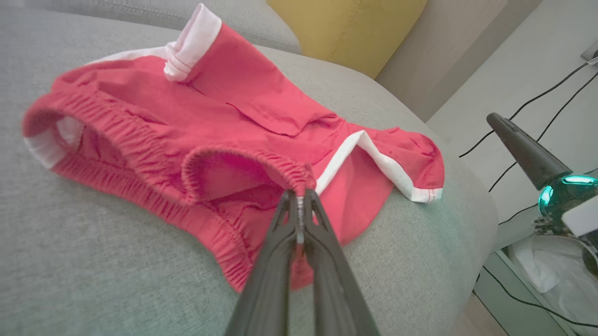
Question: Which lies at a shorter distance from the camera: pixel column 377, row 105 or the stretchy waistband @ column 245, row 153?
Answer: The stretchy waistband @ column 245, row 153

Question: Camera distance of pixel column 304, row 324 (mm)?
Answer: Roughly 137 mm

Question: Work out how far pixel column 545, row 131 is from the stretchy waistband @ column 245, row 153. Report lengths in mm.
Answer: Roughly 1106 mm

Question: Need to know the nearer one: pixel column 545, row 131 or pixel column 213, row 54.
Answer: Pixel column 213, row 54

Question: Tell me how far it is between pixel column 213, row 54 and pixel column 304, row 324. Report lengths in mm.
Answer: Roughly 199 mm

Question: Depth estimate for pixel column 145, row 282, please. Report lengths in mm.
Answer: Roughly 110 mm

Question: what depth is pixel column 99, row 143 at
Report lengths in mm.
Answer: Roughly 129 mm

